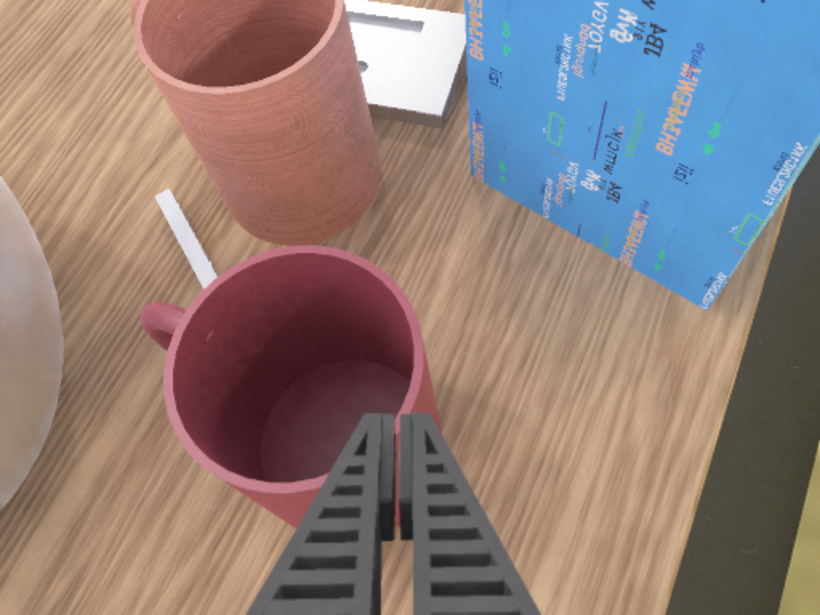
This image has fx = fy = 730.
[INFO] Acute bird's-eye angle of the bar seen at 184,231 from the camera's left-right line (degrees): 59 deg
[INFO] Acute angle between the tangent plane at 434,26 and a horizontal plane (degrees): 0 deg
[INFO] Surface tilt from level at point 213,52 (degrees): 90 deg
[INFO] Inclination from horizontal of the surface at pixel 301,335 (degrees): 90 deg
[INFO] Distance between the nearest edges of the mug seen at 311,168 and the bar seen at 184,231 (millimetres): 21 millimetres
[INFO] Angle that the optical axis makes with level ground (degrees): 64 deg
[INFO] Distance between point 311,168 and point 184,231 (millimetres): 89 millimetres
